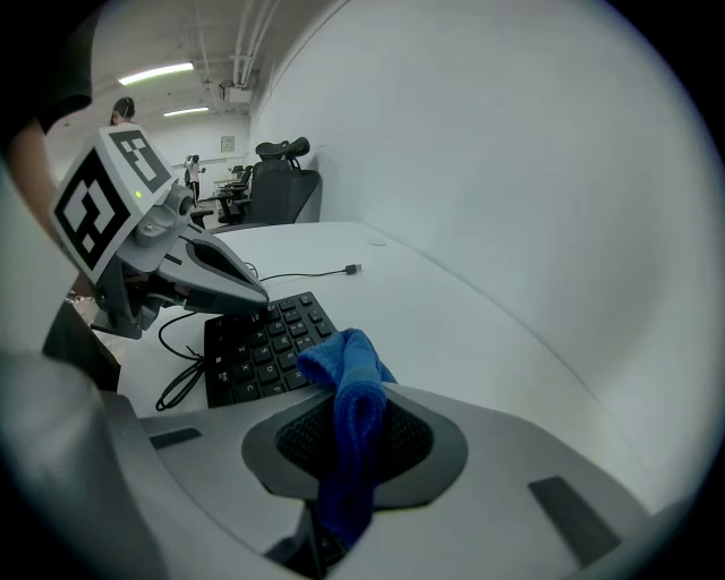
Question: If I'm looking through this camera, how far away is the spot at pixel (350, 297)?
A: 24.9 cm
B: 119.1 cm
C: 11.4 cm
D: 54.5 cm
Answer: A: 24.9 cm

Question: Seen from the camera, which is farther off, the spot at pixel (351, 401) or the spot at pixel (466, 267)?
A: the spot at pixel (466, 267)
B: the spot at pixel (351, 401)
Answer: A: the spot at pixel (466, 267)

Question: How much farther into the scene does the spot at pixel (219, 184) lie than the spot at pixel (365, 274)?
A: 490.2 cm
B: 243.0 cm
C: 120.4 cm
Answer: B: 243.0 cm

